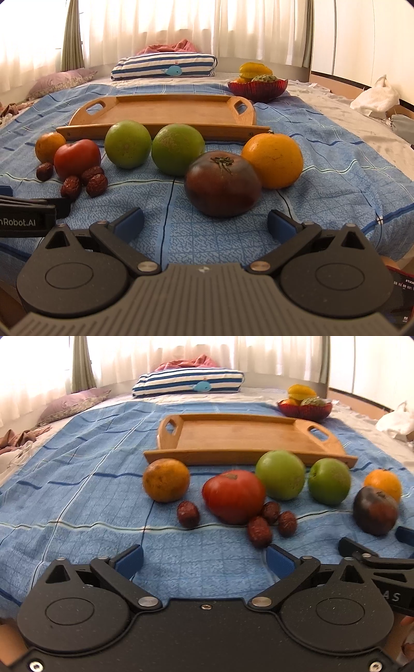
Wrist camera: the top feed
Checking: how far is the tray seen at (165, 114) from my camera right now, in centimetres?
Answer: 39.0 centimetres from the camera.
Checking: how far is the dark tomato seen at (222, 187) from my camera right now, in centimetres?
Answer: 14.1 centimetres from the camera.
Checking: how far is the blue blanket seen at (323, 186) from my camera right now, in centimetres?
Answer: 17.9 centimetres from the camera.
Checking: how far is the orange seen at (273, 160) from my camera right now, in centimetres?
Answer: 16.9 centimetres from the camera.
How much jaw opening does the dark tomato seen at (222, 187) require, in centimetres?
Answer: Somewhere near 5.6 centimetres.
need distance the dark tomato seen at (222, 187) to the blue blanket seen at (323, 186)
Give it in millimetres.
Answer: approx 121 millimetres
